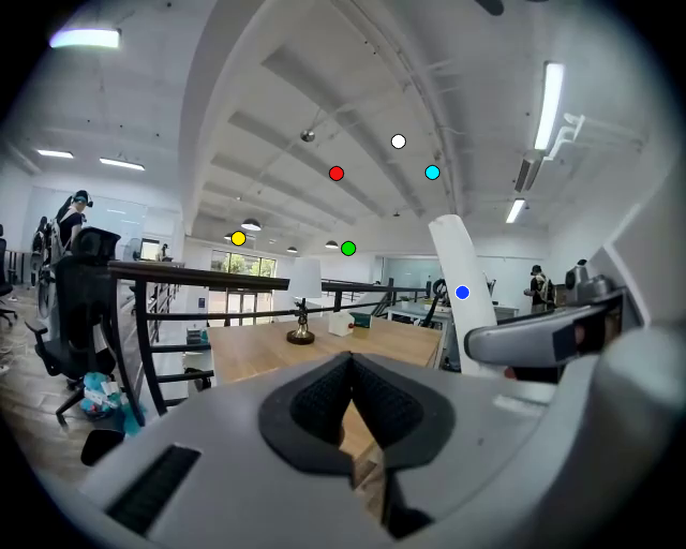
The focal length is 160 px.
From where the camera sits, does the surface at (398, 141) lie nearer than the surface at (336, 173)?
yes
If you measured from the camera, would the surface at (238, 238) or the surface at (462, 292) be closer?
surface at (462, 292)
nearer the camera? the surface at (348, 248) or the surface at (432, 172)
surface at (432, 172)
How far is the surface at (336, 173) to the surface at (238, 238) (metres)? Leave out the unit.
4.56
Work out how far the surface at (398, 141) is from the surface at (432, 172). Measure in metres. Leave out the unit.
1.20
